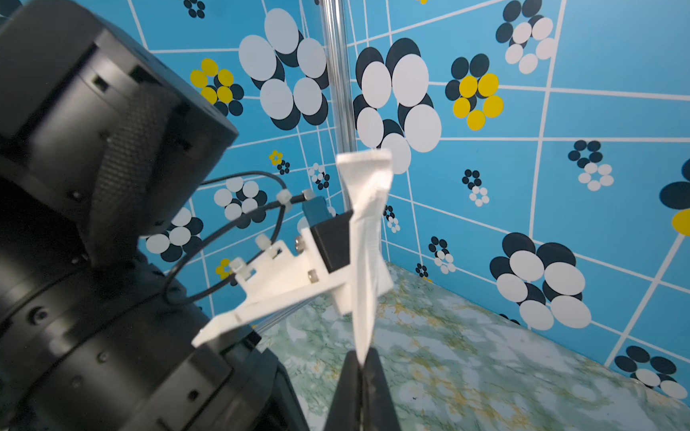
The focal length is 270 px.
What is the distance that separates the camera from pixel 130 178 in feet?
0.340

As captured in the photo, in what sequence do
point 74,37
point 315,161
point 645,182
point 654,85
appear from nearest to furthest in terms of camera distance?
1. point 74,37
2. point 654,85
3. point 645,182
4. point 315,161

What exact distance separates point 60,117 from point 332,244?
0.114 meters

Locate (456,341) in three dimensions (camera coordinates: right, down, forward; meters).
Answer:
(0.212, 0.223, 0.504)

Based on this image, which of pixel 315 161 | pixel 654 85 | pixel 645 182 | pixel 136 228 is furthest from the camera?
pixel 315 161

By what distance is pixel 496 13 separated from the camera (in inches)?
15.27

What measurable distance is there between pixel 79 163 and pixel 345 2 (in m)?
0.631

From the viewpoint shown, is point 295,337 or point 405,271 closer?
point 295,337

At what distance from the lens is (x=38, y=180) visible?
0.098 m

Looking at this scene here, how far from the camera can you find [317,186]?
2.236ft

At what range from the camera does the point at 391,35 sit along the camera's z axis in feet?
1.703

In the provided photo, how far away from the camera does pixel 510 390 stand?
1.361 feet

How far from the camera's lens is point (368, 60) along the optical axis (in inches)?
22.70

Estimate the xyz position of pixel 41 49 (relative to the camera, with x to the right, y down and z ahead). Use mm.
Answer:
(-103, -53, 93)

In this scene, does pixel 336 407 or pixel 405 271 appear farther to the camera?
pixel 405 271

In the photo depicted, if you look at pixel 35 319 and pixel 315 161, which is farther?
pixel 315 161

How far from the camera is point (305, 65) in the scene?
1.941ft

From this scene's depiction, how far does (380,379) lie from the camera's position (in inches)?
3.06

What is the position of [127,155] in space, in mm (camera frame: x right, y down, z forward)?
(-81, -21, 101)

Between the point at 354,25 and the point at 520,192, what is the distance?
462 mm

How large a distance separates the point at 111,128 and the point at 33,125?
0.080 ft

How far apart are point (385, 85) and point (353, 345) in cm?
50.3

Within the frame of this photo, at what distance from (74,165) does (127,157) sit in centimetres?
1.7
